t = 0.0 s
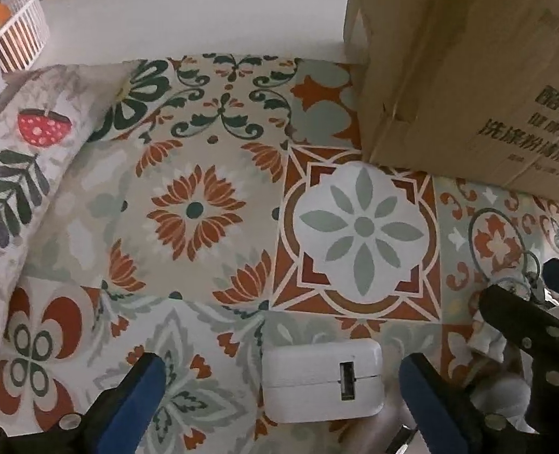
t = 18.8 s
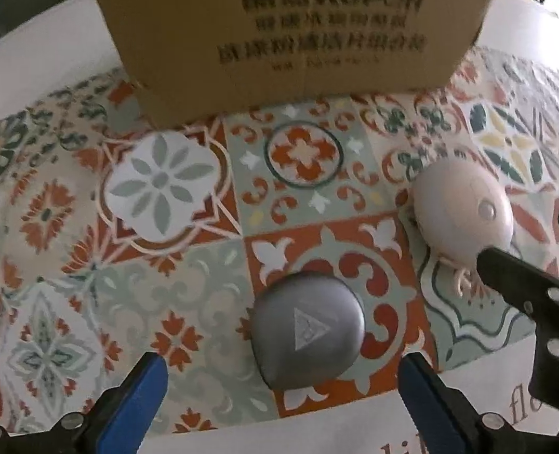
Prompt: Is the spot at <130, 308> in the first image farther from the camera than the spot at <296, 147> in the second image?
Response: no

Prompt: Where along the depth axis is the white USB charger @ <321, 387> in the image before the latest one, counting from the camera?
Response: ~9.7 centimeters

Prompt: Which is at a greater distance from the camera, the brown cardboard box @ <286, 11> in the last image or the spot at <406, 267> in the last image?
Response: the spot at <406, 267> in the last image

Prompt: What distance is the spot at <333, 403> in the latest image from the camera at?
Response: ~14.4 centimeters

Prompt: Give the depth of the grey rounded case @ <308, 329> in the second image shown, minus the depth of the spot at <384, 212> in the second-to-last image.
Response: -4.0 centimeters

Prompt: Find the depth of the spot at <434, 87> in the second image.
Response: ~22.1 centimeters

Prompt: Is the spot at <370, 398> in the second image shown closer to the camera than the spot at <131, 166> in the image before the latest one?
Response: yes

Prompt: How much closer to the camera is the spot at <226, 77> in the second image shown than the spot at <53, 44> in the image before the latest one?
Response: 9.0 centimeters

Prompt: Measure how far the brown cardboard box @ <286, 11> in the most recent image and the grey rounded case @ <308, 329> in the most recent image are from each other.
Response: ~15.8 centimeters

